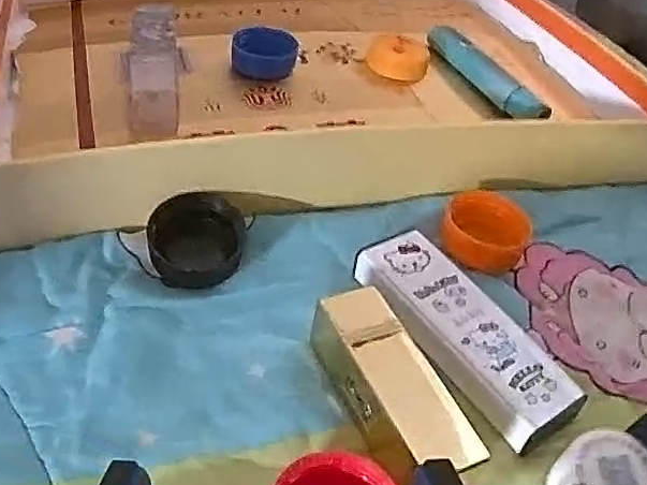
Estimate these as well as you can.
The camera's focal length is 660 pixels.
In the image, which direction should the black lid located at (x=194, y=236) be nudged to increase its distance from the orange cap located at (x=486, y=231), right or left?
Left.
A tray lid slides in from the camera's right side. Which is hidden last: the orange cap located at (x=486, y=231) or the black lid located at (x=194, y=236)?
The black lid.
